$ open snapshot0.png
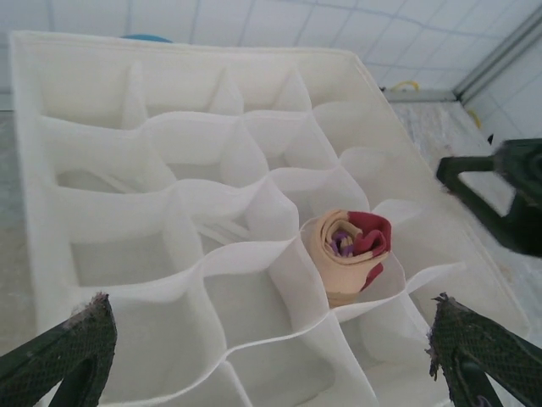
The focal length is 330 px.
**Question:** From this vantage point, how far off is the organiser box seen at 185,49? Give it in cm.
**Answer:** The organiser box seen at 185,49 sits about 29cm away.

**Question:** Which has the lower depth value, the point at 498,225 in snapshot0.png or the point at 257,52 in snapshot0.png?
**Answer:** The point at 498,225 in snapshot0.png is closest.

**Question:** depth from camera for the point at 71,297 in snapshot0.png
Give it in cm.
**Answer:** It's roughly 19cm from the lens.

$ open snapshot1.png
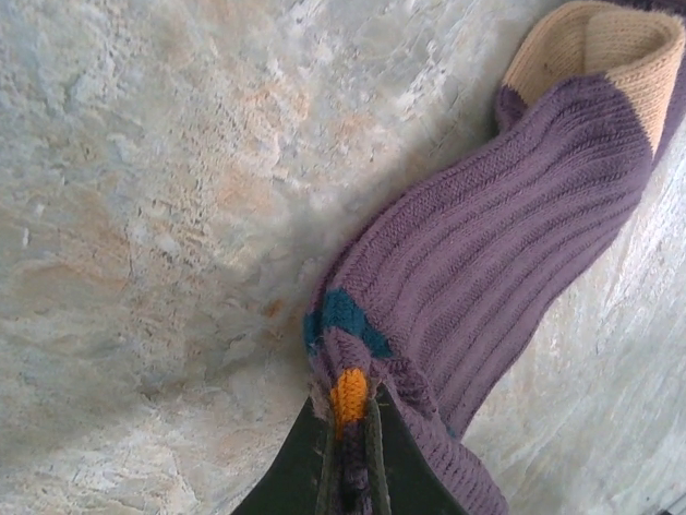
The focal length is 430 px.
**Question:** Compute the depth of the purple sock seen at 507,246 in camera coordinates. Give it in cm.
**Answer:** Somewhere near 14cm.

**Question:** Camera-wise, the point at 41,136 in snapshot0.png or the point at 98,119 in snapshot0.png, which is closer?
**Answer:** I'd say the point at 41,136 in snapshot0.png.

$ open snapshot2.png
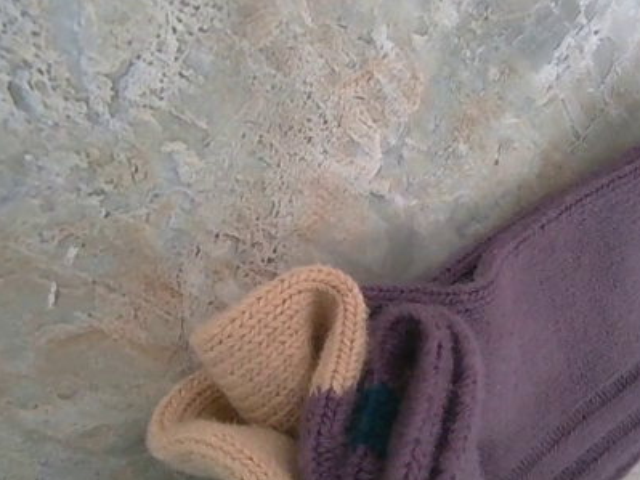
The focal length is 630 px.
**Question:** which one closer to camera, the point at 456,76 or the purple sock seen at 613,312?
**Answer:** Should be the point at 456,76.

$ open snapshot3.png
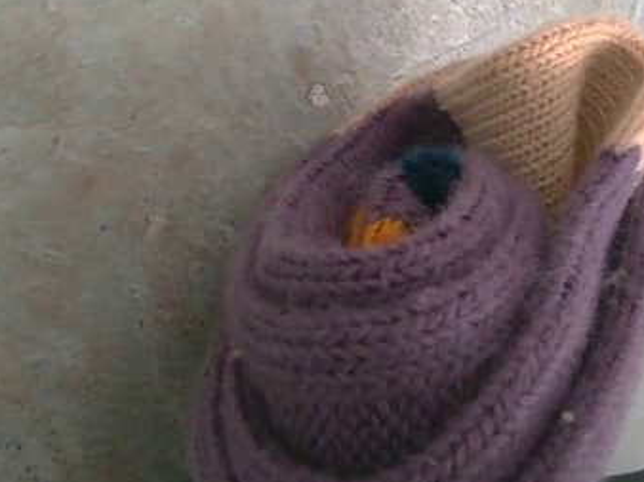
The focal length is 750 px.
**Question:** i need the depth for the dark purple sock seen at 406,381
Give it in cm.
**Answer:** Its depth is about 6cm.

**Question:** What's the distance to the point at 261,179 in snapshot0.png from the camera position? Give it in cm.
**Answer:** That's 27cm.

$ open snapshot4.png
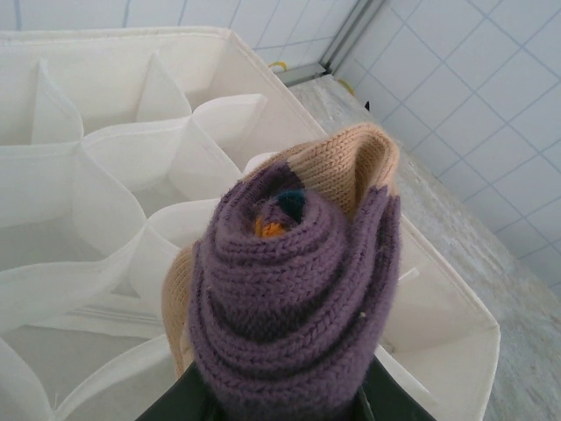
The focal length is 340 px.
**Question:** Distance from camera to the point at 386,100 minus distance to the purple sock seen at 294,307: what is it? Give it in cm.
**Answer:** Depth difference is 58cm.

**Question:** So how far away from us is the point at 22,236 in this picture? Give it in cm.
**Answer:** Approximately 22cm.

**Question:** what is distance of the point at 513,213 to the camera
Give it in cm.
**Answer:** It's 59cm away.

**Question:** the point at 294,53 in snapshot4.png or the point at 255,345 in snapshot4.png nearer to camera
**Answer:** That's the point at 255,345 in snapshot4.png.

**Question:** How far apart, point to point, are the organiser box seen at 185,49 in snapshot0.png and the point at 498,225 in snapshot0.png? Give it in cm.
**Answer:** It comes to 28cm.

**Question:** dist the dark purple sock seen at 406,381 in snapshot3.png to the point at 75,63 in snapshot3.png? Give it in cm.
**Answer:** Approximately 5cm.

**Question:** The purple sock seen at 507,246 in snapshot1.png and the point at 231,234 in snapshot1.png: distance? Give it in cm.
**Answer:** I'd say 9cm.

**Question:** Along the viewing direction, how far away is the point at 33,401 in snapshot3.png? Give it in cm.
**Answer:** Looks like 8cm.

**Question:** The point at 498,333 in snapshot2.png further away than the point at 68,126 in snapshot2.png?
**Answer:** Yes.

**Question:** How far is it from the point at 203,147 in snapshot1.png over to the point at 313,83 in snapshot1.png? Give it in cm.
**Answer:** Straight line: 3cm.

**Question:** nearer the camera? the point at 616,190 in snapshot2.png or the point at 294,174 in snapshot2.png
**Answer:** The point at 294,174 in snapshot2.png is closer to the camera.

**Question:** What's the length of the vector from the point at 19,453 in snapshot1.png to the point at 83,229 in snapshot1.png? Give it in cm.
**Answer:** Best guess: 5cm.

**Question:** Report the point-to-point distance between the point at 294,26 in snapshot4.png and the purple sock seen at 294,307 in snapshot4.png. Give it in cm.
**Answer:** Just about 51cm.

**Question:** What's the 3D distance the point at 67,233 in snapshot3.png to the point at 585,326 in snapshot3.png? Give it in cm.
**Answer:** Looks like 5cm.

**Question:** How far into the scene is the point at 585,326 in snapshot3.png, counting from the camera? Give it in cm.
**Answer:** Estimated at 6cm.

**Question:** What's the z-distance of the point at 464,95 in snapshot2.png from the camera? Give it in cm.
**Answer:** 10cm from the camera.

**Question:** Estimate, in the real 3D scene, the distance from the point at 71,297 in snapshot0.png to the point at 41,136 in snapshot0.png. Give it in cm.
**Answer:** That's roughly 11cm.

